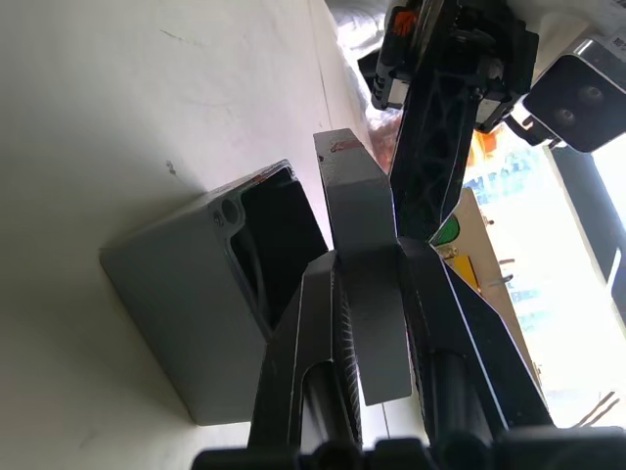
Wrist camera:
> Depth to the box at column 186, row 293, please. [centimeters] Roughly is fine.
Close to 10 centimeters.
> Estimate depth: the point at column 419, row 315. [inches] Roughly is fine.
3 inches, roughly.
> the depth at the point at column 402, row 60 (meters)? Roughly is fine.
0.14 meters, roughly.
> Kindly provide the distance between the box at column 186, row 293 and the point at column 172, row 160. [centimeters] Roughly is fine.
The distance is about 7 centimeters.
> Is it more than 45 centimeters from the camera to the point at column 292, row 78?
No
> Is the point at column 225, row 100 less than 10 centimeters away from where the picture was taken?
No
